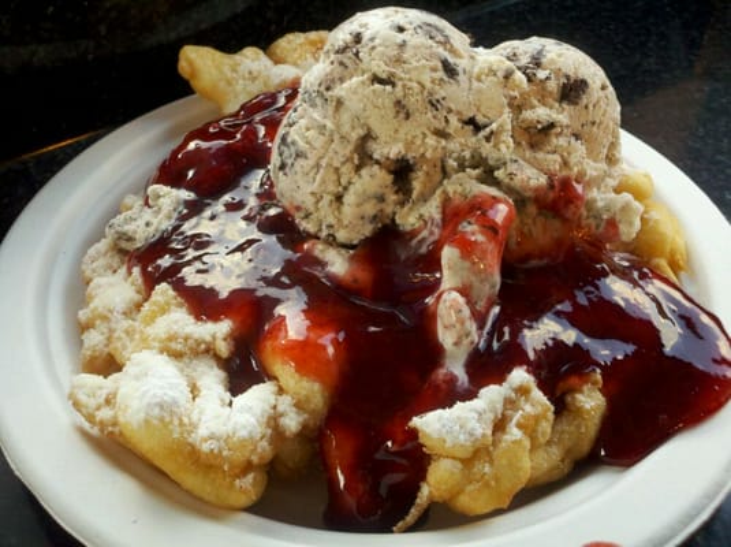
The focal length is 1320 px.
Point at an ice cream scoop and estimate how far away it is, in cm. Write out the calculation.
Position in the image: (390, 123)
Opposite edges: (288, 208), (485, 52)
Apparent span = sqrt((485 - 288)^2 + (208 - 52)^2) = 251 px
Real span: about 6.8 cm
Depth = focal length * real span / apparent span = 1320 * 6.8 / 251 = 35.8 cm
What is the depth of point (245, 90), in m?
0.451
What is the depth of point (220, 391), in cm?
34.4
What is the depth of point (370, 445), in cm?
33.9
